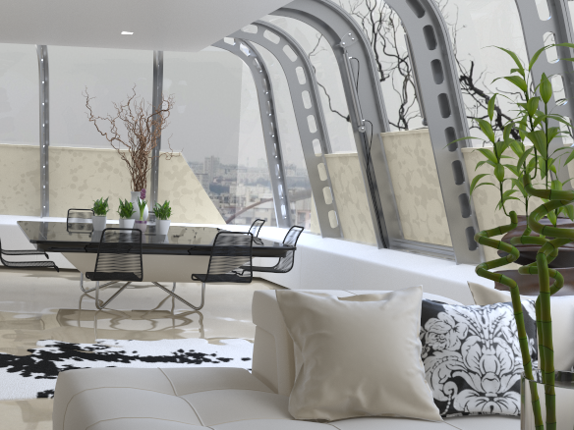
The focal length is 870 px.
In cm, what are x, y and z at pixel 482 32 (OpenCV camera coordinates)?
(154, -145, 705)

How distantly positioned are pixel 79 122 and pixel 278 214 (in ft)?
10.1

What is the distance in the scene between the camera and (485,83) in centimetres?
720

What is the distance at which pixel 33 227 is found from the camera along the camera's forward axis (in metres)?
9.19

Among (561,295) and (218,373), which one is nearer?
(218,373)

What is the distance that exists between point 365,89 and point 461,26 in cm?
180

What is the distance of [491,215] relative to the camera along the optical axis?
24.6 feet

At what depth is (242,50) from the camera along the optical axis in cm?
1155

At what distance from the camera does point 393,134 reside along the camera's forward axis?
28.6 feet

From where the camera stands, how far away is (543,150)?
1.85 meters

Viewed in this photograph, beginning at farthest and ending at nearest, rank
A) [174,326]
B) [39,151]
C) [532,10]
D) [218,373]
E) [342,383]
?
[39,151] > [174,326] > [532,10] > [218,373] > [342,383]

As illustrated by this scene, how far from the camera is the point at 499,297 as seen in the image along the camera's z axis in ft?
12.7

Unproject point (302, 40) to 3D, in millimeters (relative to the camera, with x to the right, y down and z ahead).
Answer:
(172, -2024, 10135)

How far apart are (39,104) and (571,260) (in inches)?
312

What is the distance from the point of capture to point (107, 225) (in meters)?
10.3

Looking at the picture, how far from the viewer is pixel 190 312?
8.82 m

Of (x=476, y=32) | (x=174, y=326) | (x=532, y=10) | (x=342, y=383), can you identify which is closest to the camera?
(x=342, y=383)

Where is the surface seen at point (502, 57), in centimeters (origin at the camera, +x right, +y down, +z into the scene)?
(166, -122, 689)

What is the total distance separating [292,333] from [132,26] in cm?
609

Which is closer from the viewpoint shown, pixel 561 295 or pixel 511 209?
pixel 561 295

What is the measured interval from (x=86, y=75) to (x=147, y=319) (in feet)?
15.5

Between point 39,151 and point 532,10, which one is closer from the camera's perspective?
point 532,10

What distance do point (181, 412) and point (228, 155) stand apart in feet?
29.7
